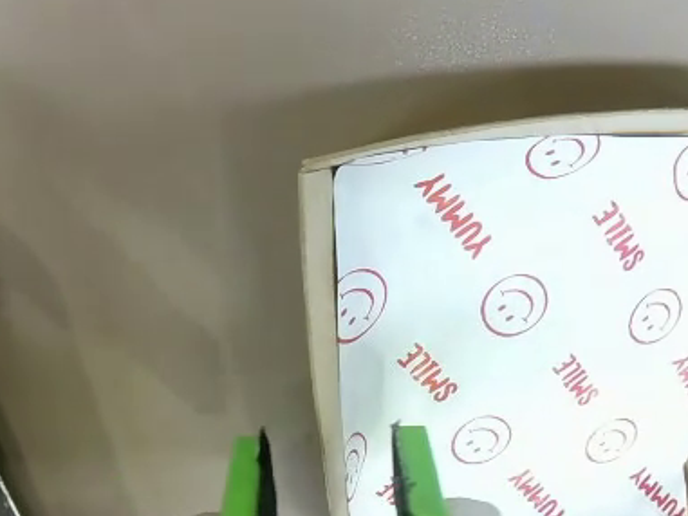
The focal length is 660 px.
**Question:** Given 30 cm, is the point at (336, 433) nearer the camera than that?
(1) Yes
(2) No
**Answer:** (1)

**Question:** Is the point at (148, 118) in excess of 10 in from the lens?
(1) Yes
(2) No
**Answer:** (2)

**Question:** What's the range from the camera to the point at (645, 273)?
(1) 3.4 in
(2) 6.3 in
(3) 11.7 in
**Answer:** (2)

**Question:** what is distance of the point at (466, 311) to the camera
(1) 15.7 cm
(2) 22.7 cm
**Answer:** (1)

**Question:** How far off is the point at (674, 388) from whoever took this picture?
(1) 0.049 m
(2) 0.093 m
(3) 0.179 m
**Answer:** (3)

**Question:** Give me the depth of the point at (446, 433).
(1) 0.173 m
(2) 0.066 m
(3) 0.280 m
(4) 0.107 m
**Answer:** (1)

